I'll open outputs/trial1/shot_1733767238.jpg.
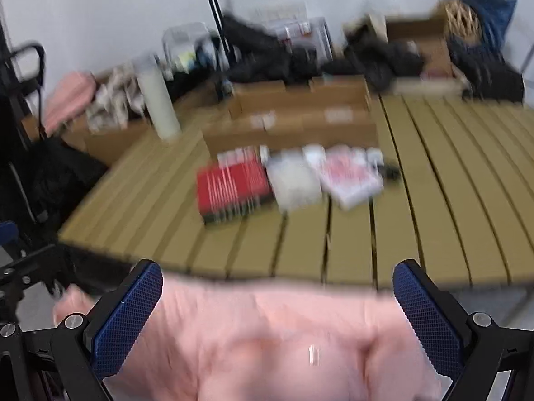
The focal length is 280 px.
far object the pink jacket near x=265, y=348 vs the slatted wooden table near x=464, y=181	the slatted wooden table
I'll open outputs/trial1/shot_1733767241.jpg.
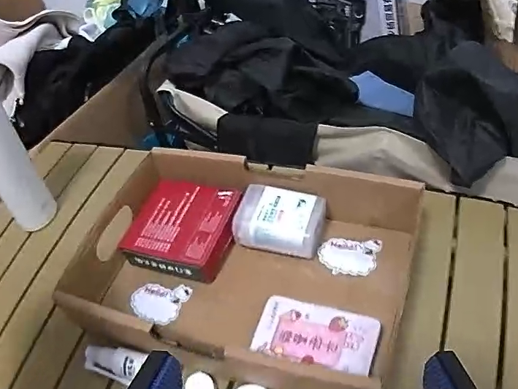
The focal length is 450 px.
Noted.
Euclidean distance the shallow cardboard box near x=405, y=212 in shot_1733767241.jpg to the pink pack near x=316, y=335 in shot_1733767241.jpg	16cm
